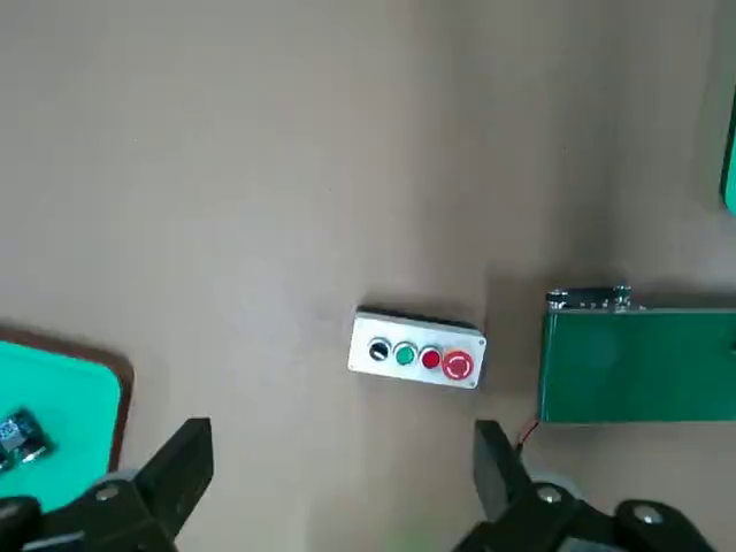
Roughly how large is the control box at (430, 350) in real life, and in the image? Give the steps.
Physical span ≈ 16.9 cm
Edge pixels: (352, 338), (483, 358)
Span in pixels = √((483 − 352)² + (358 − 338)²) = 133 px
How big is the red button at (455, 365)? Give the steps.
Physical span ≈ 3.8 cm
Edge pixels: (443, 365), (473, 365)
Span in pixels = 473 − 443 = 30 px
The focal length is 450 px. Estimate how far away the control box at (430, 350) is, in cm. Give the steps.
Distance = focal length × physical span / span in pixels = 450 × 16.9 / 133 = 57.2 cm
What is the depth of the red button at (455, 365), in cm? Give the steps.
Distance = focal length × physical span / span in pixels = 450 × 3.8 / 30 = 57.0 cm
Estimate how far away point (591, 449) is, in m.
0.67
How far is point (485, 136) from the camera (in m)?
0.59
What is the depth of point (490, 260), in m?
0.62
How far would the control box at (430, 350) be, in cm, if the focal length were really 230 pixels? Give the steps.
Distance = focal length × physical span / span in pixels = 230 × 16.9 / 133 = 29.2 cm
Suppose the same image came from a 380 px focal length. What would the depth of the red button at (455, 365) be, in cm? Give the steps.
Distance = focal length × physical span / span in pixels = 380 × 3.8 / 30 = 48.1 cm
